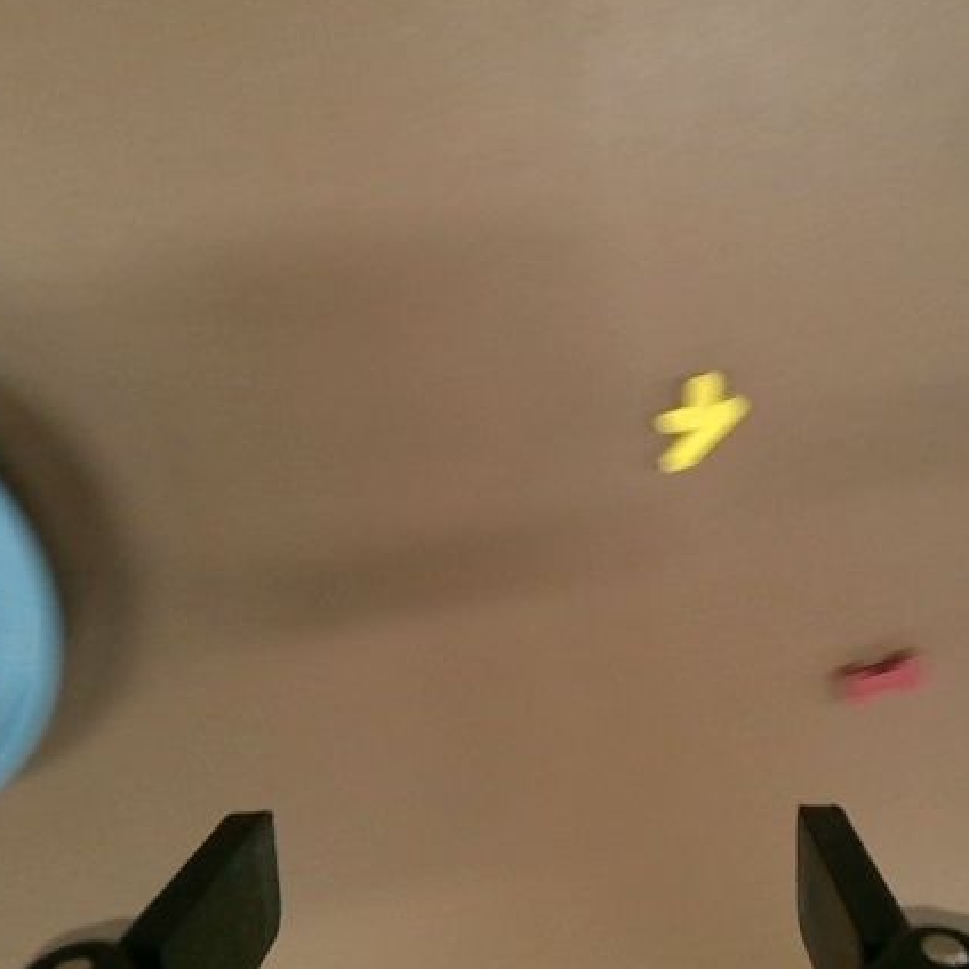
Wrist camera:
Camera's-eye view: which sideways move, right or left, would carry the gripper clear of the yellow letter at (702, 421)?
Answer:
left
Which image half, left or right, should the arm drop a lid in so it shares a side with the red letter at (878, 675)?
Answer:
right
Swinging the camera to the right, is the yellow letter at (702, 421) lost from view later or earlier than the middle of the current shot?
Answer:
later
